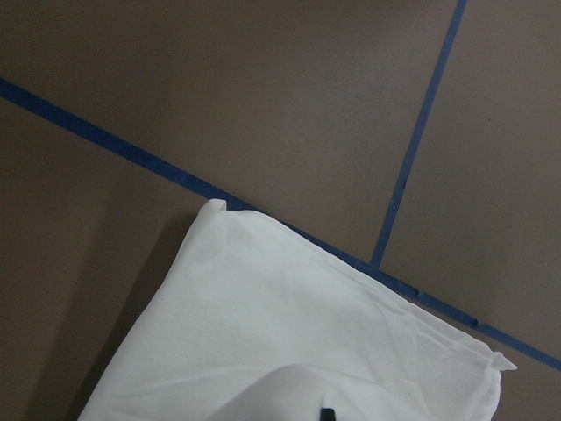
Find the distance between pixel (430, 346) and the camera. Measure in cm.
roughly 34.8cm
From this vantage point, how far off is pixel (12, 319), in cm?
roughly 22.9cm
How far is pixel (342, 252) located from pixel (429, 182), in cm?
roughly 10.8cm
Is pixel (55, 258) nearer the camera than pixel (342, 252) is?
yes
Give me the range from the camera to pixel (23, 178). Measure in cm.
roughly 23.4cm
